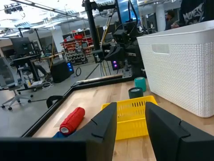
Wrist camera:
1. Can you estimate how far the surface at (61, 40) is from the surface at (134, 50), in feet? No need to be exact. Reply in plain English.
Measured point to point, the surface at (134, 50) and the surface at (61, 40) are 17ft apart.
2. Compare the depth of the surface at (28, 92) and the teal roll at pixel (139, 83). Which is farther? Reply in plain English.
Of the surface at (28, 92) and the teal roll at pixel (139, 83), the one with the larger depth is the surface at (28, 92).
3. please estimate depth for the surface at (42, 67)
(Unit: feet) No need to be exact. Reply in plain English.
The surface at (42, 67) sits 15ft from the camera.
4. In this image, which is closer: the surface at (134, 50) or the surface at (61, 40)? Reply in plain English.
In the comparison between the surface at (134, 50) and the surface at (61, 40), the closer to the camera is the surface at (134, 50).
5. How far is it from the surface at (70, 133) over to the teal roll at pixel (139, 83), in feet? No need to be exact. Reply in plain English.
A straight line from the surface at (70, 133) to the teal roll at pixel (139, 83) would be 1ft long.
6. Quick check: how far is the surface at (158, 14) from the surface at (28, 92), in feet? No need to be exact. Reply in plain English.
The distance of the surface at (158, 14) from the surface at (28, 92) is about 15ft.
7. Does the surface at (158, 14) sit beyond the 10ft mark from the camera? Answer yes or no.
Yes.
